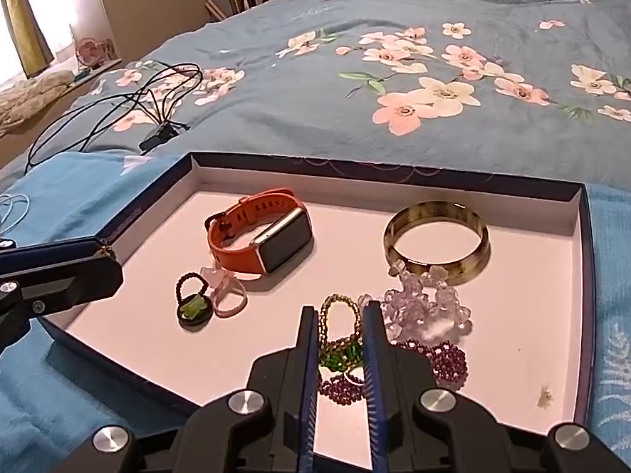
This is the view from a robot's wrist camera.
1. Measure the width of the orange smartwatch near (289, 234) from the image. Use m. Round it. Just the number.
0.06
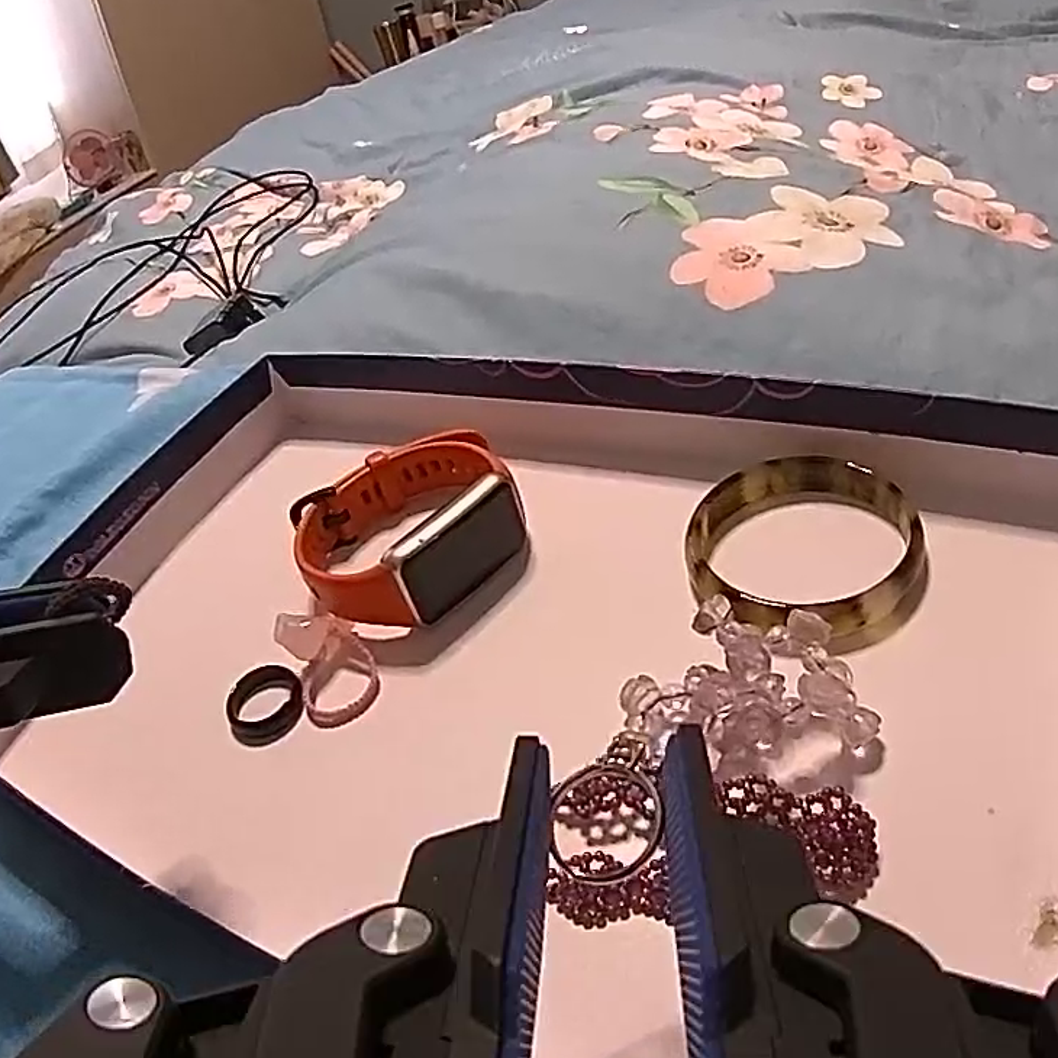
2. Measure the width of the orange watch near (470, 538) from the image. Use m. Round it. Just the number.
0.06
